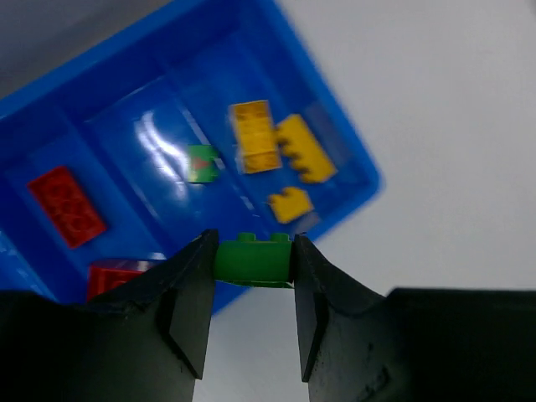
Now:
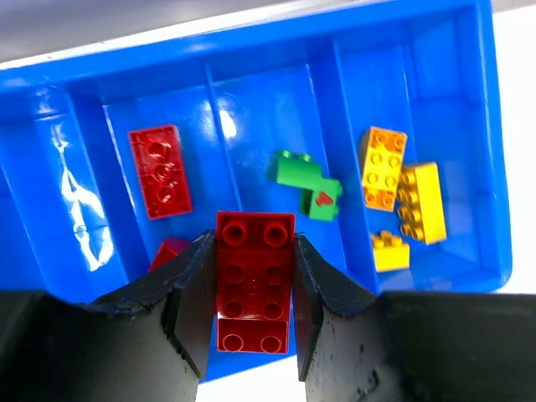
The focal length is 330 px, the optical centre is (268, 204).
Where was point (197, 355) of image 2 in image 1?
on the gripper
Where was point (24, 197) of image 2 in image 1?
out of view
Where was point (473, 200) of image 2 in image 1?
[329, 130]
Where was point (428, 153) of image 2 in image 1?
[290, 108]
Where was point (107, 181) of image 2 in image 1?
[19, 229]
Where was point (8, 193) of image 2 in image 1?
out of view
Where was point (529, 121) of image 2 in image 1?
[378, 49]
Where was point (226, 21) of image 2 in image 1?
hidden
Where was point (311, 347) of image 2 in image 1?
on the gripper
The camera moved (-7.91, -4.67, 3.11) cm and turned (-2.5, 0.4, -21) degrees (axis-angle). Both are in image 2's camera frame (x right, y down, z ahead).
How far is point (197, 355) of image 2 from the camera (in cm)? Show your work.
Same point in image 1: it moves with the camera, so can't triangulate
Depth ≈ 10.0 cm
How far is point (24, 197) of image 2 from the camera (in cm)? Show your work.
Same point in image 1: out of view, so can't triangulate
Depth ≈ 24.3 cm
